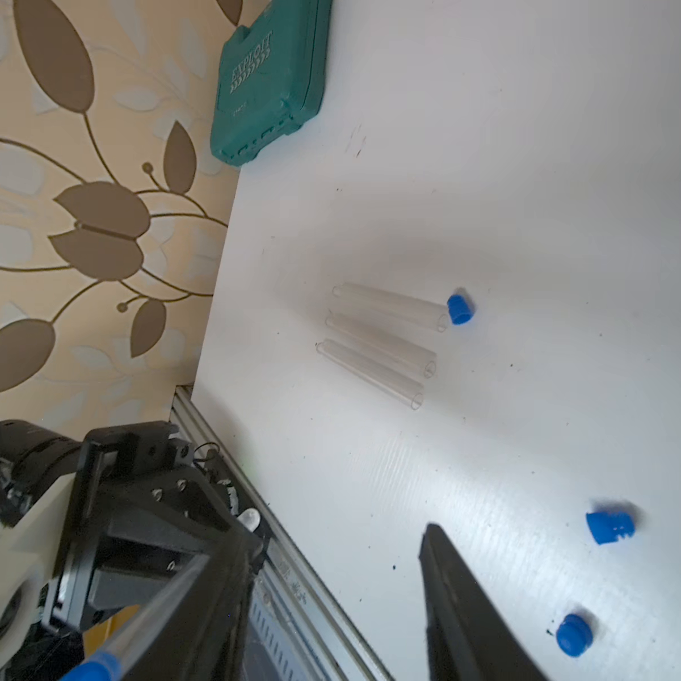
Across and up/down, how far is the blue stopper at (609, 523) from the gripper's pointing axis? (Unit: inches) right: 6.3 inches and down: 3.9 inches
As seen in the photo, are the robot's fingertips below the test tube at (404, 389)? yes
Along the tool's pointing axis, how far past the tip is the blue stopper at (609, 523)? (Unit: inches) approx. 3.5 inches
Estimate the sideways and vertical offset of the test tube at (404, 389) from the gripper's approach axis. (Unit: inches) right: 2.8 inches and down: 4.3 inches
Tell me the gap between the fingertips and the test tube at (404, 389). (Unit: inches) approx. 10.3 inches
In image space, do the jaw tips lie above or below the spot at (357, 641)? above
